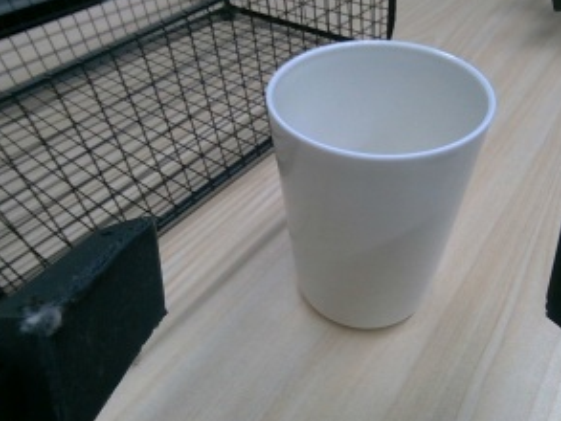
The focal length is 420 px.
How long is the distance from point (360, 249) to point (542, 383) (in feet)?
0.321

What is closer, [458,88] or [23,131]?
[458,88]

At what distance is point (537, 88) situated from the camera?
0.306m

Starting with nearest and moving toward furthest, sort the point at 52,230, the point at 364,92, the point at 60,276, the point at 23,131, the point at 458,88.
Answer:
the point at 60,276 < the point at 458,88 < the point at 364,92 < the point at 52,230 < the point at 23,131

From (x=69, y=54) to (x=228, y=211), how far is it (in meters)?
0.279

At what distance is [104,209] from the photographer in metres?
0.246

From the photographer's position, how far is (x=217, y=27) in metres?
0.427

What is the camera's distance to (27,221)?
0.810 ft

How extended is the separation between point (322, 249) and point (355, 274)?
1.5 cm

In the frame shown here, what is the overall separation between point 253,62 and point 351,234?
0.901 feet

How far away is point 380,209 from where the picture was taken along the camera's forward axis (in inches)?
4.79

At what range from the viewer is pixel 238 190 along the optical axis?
257mm

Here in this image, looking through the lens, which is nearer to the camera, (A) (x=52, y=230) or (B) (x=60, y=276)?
(B) (x=60, y=276)

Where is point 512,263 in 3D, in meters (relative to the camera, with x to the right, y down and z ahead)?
(0.116, 0.027, 0.199)

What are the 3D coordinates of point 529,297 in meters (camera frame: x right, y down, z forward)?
(0.117, 0.041, 0.185)

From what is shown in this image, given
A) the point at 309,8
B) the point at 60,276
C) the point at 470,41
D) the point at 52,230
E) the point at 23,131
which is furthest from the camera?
the point at 309,8

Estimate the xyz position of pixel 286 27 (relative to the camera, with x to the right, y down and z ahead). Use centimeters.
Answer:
(0.6, -18.3, 41.3)

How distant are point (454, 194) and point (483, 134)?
21 mm

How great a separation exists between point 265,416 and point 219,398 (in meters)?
0.020

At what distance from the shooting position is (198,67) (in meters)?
0.366

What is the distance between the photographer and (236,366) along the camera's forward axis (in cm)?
17.7

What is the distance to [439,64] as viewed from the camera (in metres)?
0.146

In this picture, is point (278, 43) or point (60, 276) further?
point (278, 43)
